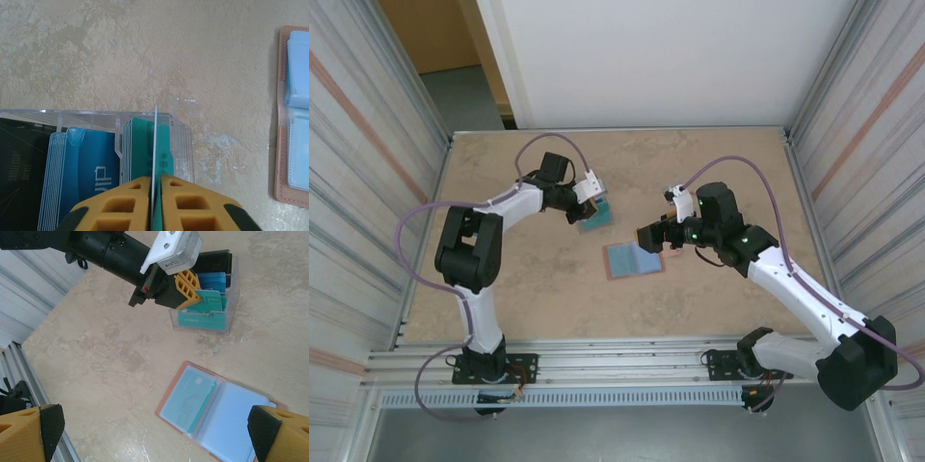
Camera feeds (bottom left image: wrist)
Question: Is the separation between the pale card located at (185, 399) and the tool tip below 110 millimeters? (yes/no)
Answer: no

